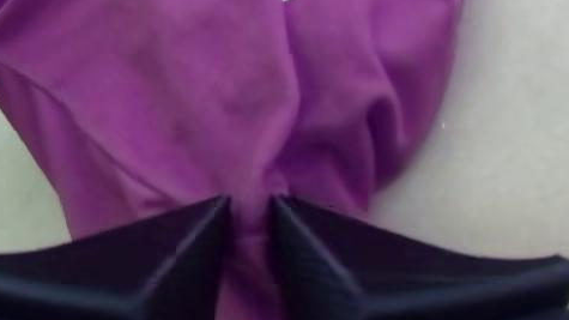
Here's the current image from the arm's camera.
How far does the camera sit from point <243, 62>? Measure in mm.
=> 117 mm
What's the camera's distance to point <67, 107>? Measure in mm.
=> 143 mm
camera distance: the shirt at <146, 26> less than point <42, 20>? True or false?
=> true
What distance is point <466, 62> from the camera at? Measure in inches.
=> 5.7 in
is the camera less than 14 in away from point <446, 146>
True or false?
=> true
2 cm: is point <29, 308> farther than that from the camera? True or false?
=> true
